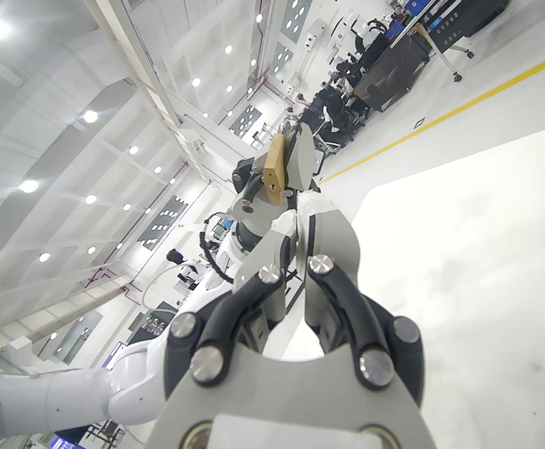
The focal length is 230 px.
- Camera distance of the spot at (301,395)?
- 7 centimeters
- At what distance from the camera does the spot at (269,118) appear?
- 681 centimeters
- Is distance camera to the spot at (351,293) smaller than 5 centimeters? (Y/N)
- N
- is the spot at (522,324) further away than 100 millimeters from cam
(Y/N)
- Y
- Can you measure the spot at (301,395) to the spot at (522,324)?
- 28 centimeters
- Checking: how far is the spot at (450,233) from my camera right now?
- 35 centimeters
